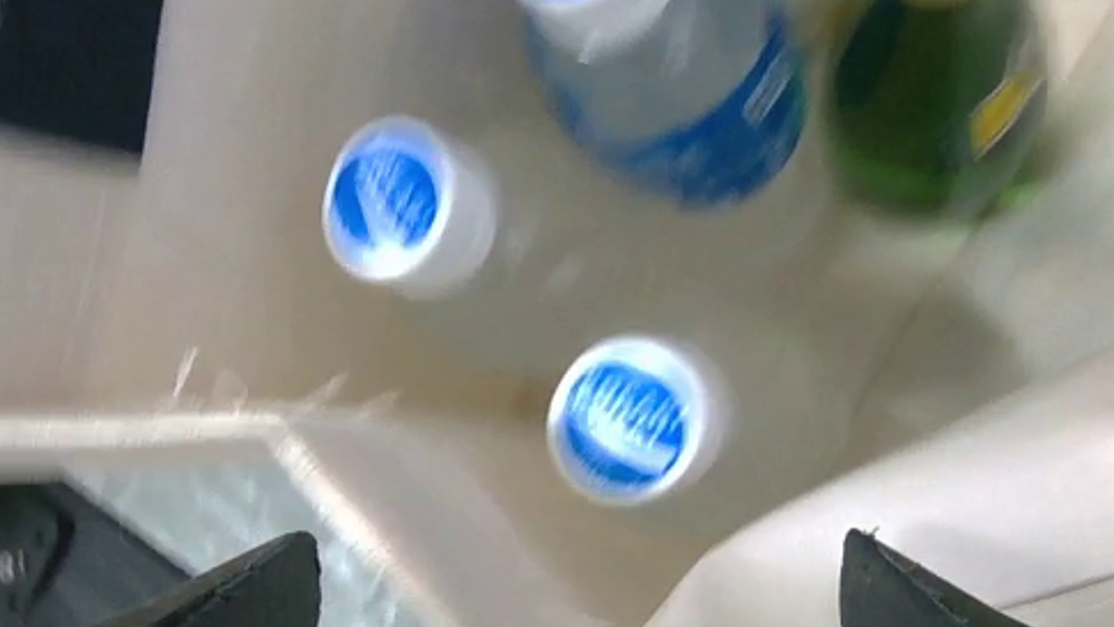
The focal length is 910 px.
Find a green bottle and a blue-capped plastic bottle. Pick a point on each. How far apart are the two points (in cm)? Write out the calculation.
Green bottle: pixel (938, 79), depth: about 22.0 cm
Blue-capped plastic bottle: pixel (662, 47), depth: about 19.0 cm
Offset across the image: about 7.0 cm
Depth offset = 22.0 - 19.0 = 3.0 cm
Straight-line distance = sqrt(offset across the image^2 + depth offset^2) = sqrt(7.0^2 + 3.0^2) = 7.6 cm
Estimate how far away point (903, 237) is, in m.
0.340
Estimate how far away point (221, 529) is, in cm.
44.7
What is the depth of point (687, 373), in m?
0.164
